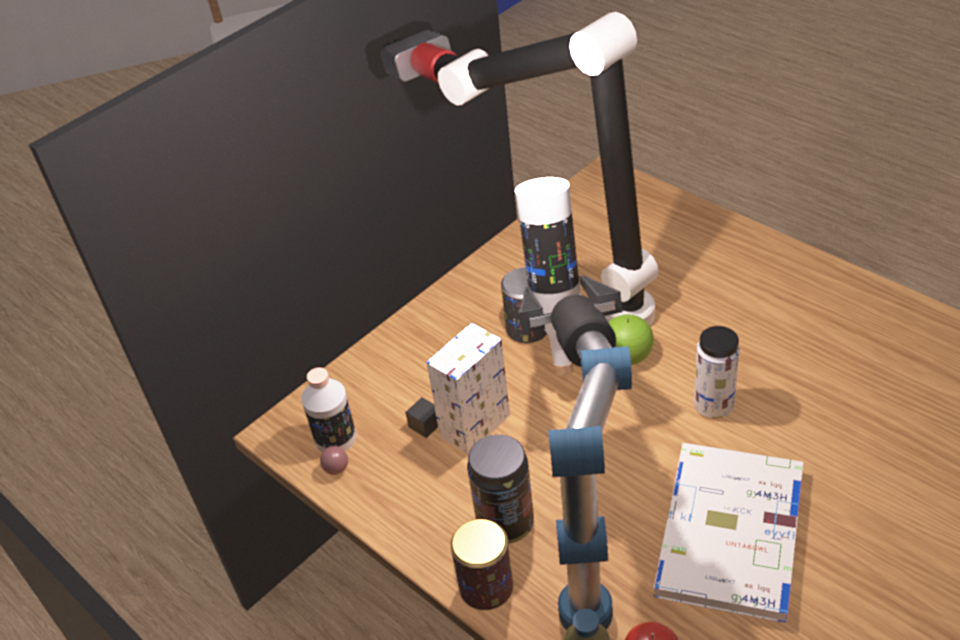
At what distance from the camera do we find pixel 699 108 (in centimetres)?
360.7

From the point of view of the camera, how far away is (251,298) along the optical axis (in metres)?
1.99

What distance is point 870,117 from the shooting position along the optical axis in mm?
3480

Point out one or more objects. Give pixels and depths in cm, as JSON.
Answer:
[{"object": "jar", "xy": [501, 485], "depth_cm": 143.2}]

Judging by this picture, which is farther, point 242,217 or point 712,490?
point 242,217

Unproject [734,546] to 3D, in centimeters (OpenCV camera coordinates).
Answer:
(34.1, 30.3, 146.1)

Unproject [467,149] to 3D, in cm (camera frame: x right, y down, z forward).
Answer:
(-2.6, -35.4, 226.6)

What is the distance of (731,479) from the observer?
154.0cm

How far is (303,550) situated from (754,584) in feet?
4.24

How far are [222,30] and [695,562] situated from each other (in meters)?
2.49

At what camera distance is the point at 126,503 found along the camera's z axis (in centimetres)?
264.4

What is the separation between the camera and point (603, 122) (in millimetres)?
1561

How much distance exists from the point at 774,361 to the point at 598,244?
403 mm

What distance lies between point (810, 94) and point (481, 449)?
2575 mm

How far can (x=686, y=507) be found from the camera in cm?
151.4

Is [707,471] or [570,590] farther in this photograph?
[707,471]

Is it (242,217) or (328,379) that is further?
(242,217)

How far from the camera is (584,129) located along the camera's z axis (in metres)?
3.58
